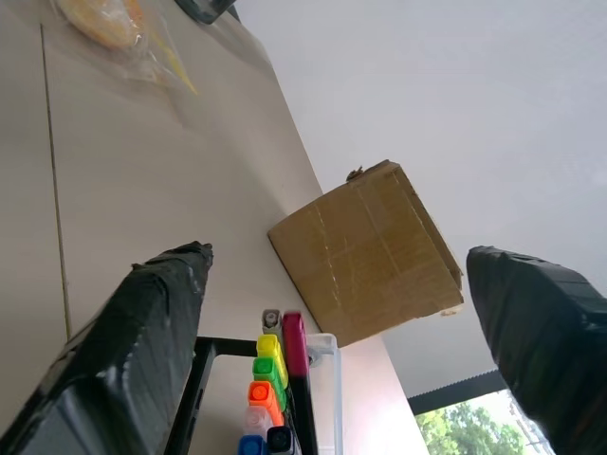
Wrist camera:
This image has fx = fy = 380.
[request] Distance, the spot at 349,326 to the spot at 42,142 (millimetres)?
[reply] 306 mm
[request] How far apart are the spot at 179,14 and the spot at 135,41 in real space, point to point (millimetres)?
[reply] 224 mm
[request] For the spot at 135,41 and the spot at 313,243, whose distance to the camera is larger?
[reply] The spot at 313,243
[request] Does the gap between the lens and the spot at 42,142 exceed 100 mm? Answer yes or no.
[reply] Yes
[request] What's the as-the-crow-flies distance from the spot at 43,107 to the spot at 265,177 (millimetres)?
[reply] 277 mm
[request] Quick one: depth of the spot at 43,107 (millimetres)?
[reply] 207 mm
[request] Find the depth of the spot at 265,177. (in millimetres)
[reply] 464 mm
